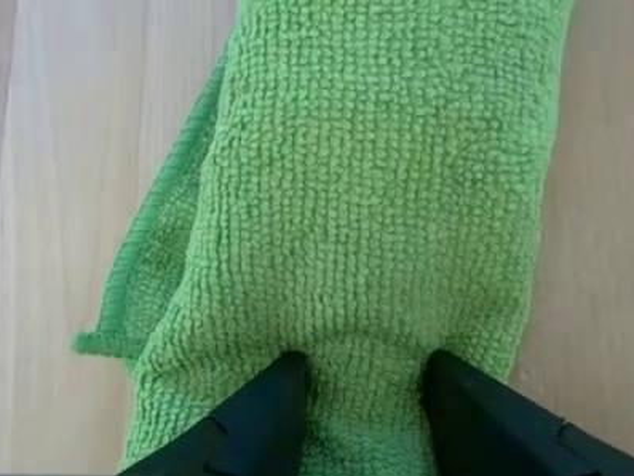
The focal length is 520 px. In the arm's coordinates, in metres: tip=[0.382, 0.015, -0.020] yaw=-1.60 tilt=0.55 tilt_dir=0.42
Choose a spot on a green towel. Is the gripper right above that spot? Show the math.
Green towel: pixel (334, 238)
Spot straight below the gripper: (370, 382)
Gap right in the image ≈ -0.003 m
Gap up in the image ≈ 0.026 m
Image right, in the arm's axes = (cos(yaw), sin(yaw)) = (cos(-1.60), sin(-1.60)) = (-0.029, -1.000)
Image up, in the arm's axes = (-sin(yaw), cos(yaw)) = (1.000, -0.029)
Move = gap right * image right + gap up * image up = -0.003 * (-0.029, -1.000) + 0.026 * (1.000, -0.029) = (0.026, 0.002) m
New position = tip + move = (0.382, 0.015) + (0.026, 0.002) = (0.408, 0.017) m
Length of the move = sqrt(0.026^2 + 0.002^2) = 0.026 m
Lined up (within 0.02 m)? 0.026 >= 0.02, so no
